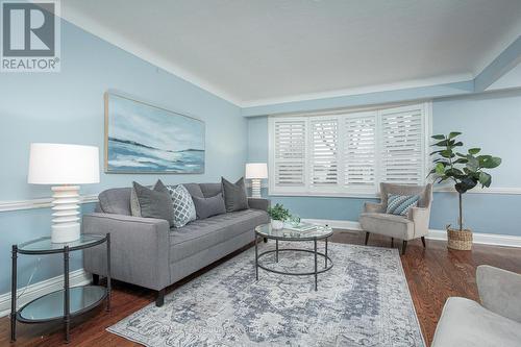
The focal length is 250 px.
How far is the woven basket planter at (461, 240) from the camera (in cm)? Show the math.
Edges: (447, 239), (473, 239)
Physical size ~ 34.0 cm
Size in the image = 473 - 447 = 26 px
Distance from the camera = focal length * physical size / size in the image = 250 * 34.0 / 26 = 326.9 cm
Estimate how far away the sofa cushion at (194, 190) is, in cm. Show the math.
Edges: (183, 184), (204, 197)
Physical size ~ 32.9 cm
Size in the image = sqrt((204 - 183)**2 + (197 - 184)**2) = 25 px
Distance from the camera = focal length * physical size / size in the image = 250 * 32.9 / 25 = 329.0 cm
